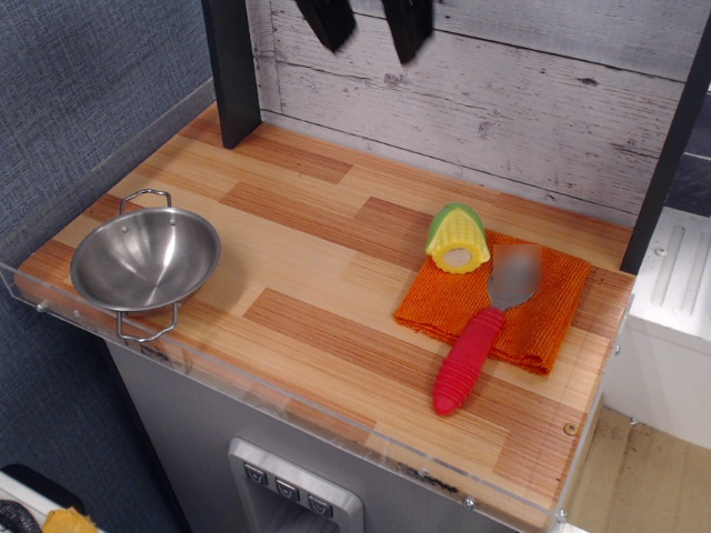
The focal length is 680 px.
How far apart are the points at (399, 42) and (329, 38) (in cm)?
5.6
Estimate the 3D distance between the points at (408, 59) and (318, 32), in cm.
6.3
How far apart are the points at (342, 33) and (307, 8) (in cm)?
3.3
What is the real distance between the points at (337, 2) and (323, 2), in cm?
0.9
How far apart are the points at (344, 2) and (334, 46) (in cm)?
2.6
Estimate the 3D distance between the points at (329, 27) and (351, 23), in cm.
2.2
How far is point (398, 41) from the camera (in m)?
0.374
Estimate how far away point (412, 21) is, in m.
0.360
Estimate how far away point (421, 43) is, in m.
0.389
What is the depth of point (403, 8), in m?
0.351
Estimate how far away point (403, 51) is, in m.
0.379
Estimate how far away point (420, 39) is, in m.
0.387
